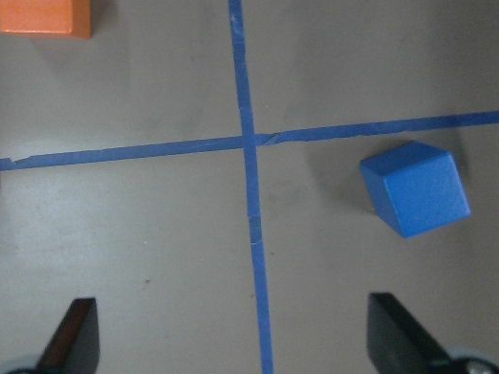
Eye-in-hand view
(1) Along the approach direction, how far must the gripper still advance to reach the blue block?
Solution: 14.7 cm
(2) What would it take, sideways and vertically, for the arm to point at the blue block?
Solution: right 13.5 cm, up 1.7 cm
